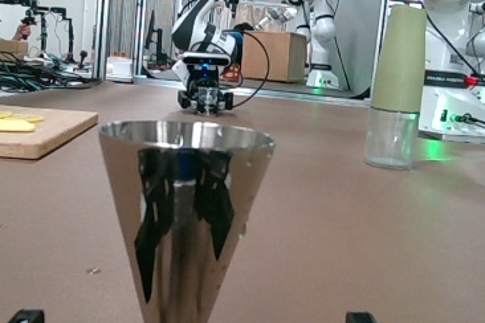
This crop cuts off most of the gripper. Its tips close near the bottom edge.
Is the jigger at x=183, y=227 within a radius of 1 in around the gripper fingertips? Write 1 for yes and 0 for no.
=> 0
